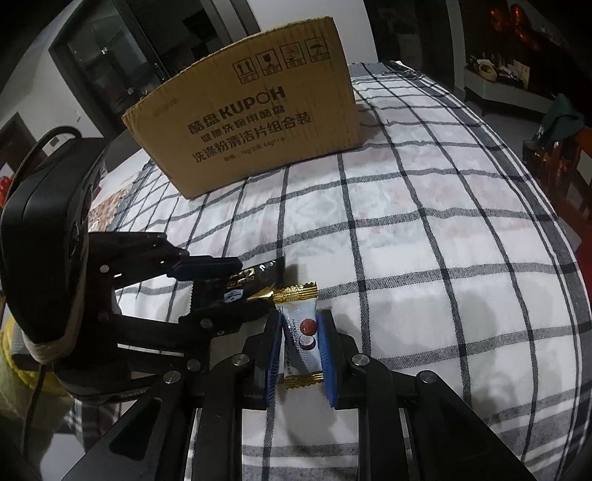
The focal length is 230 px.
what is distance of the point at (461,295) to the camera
approximately 4.8 inches
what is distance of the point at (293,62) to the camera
approximately 5.6 inches
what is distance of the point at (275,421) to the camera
approximately 4.6 inches
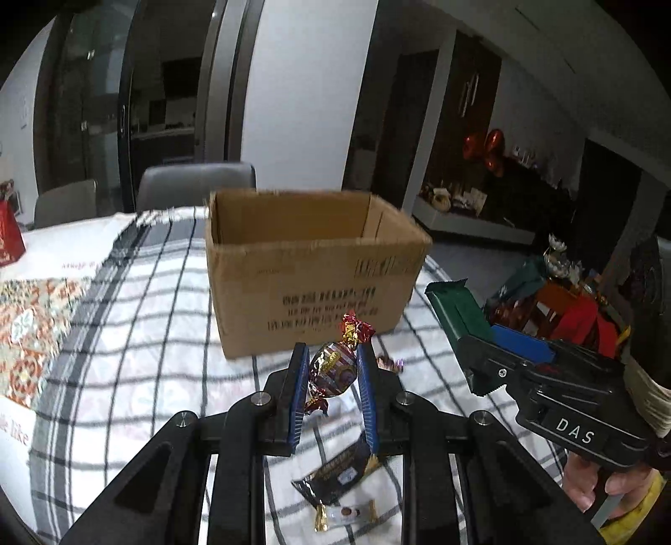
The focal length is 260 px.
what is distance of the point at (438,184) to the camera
approximately 92.7 inches
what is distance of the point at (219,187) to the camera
approximately 25.1 inches
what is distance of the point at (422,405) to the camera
approximately 2.8 inches
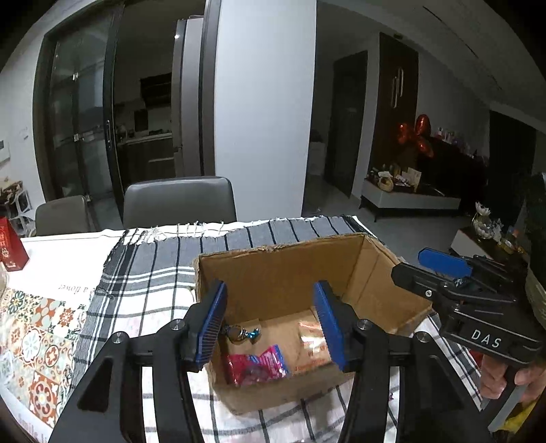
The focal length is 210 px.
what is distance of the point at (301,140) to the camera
approximately 48.4 inches
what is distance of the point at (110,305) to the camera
approximately 11.8 inches
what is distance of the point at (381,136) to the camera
approximately 79.1 inches
